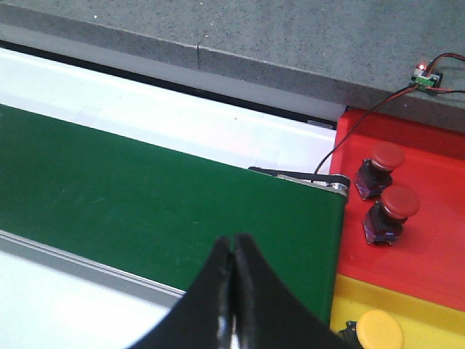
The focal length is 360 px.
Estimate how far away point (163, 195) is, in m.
0.375
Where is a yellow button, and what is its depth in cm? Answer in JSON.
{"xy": [378, 331], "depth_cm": 29.2}
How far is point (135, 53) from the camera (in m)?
0.535
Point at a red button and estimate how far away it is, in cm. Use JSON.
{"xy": [388, 155], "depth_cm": 40.7}
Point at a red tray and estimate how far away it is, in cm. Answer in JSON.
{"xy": [423, 267], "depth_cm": 40.4}
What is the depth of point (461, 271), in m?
0.402
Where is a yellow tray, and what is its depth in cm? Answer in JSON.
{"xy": [431, 326], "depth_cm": 36.4}
